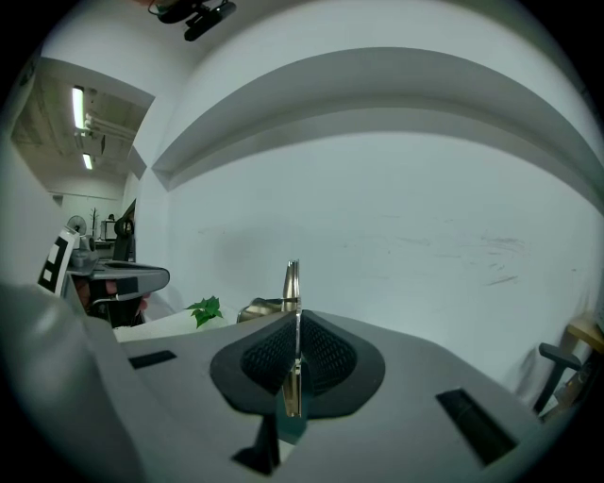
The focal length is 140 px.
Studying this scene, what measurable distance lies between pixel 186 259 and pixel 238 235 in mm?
440

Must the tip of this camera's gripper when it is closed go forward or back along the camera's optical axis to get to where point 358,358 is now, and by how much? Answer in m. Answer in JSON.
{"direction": "back", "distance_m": 0.058}

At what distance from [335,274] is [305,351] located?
0.866ft

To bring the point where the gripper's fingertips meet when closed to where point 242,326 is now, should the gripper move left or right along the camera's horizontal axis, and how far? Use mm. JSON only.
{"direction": "left", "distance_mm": 30}

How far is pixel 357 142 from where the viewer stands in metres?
0.32

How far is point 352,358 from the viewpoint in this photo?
2.12 inches

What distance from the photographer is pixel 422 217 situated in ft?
0.88

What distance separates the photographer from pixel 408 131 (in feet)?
0.89

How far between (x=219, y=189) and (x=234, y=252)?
0.914ft

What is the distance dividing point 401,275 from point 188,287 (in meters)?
0.93

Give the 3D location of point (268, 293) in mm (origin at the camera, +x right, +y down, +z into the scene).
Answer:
(-103, 171, 420)

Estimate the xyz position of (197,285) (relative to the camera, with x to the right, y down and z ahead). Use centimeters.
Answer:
(-50.9, 22.7, 58.8)

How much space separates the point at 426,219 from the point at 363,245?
163mm

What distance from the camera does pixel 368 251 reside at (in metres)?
0.32

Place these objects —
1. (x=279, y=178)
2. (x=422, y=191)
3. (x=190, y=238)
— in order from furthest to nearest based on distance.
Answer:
1. (x=190, y=238)
2. (x=279, y=178)
3. (x=422, y=191)

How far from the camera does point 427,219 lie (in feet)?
0.86

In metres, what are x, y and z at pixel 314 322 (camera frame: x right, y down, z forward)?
(0.009, 0.056, 0.087)

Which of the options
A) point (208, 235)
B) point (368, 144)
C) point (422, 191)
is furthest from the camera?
point (208, 235)

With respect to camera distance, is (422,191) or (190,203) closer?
(422,191)

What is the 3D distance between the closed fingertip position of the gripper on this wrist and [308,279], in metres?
0.27

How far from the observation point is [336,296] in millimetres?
341

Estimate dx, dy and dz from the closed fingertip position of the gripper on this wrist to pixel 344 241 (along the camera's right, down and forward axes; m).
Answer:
(0.113, -0.048, 0.231)

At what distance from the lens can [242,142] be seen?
0.48 m

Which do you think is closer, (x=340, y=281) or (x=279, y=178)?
(x=340, y=281)

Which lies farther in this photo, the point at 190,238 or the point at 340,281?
the point at 190,238

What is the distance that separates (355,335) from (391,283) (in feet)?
0.96

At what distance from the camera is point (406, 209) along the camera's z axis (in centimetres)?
28.3
